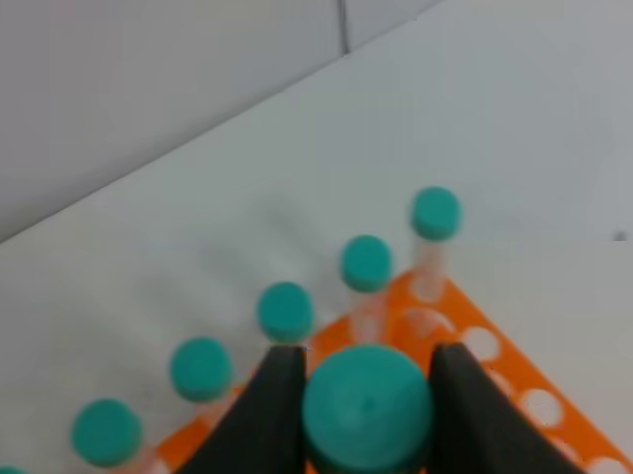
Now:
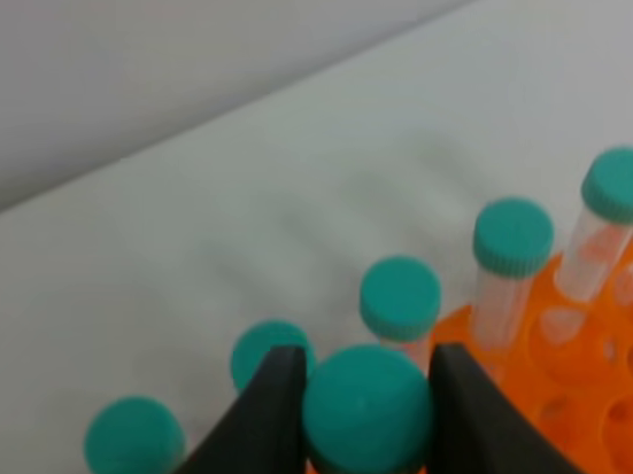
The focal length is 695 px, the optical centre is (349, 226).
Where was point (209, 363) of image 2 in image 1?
hidden
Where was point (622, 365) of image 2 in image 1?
hidden
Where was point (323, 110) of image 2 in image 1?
[194, 184]
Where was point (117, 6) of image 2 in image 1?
out of view
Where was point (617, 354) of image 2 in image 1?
hidden
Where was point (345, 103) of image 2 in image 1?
[213, 177]
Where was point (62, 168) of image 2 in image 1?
out of view
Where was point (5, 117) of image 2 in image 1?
out of view
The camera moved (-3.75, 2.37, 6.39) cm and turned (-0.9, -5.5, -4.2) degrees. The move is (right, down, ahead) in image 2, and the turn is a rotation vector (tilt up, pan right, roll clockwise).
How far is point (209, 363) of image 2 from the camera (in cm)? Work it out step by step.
In image 1: hidden, so can't triangulate
Estimated depth ≈ 29.6 cm
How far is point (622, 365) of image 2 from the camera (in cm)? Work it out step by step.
In image 1: hidden, so can't triangulate
Estimated depth ≈ 22.5 cm
